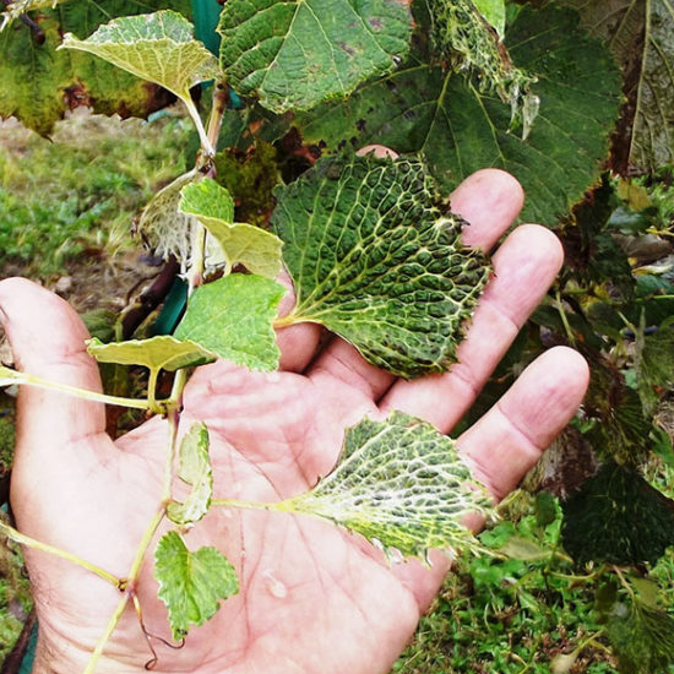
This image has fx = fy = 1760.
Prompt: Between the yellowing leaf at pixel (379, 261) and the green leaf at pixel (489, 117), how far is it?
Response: 6.5 cm

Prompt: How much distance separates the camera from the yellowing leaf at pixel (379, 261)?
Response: 45.5 cm

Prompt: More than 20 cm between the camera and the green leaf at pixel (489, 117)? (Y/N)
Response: Y

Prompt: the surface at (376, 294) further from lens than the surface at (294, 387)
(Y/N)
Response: N

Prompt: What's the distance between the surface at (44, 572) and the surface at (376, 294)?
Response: 13.7 cm

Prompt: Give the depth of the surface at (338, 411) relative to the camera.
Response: 53.0 cm

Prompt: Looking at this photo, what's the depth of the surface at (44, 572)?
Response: 52.6 cm

